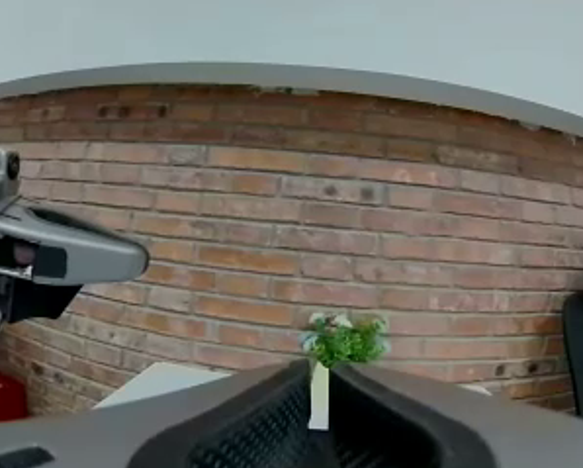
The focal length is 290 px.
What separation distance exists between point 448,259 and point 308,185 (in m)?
0.384

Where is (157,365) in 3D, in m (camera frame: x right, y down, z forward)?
(-0.331, 0.322, 0.679)

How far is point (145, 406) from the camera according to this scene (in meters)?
0.071

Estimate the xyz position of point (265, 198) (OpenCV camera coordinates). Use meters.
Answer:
(-0.063, -0.083, 0.697)

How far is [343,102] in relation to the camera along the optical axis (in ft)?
2.251

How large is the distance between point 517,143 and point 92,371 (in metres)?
1.319

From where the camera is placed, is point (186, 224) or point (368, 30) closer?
point (368, 30)

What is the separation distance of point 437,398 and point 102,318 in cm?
87.0

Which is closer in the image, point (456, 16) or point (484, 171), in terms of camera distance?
point (456, 16)

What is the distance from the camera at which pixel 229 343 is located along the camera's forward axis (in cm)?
69.3

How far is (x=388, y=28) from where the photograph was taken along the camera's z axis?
0.541 meters

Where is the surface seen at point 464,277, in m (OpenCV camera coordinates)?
(0.418, 0.109, 0.651)

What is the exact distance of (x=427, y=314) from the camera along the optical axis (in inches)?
25.81

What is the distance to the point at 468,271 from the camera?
2.133 feet

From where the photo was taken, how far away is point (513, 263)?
2.099 feet

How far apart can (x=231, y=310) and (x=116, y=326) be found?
327 millimetres

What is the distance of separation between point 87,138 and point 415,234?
3.053 feet

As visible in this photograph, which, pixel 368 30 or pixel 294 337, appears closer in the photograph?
pixel 368 30

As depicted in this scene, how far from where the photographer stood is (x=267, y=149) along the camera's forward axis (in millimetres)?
700

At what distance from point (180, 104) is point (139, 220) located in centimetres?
31.8

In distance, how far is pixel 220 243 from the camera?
27.66 inches
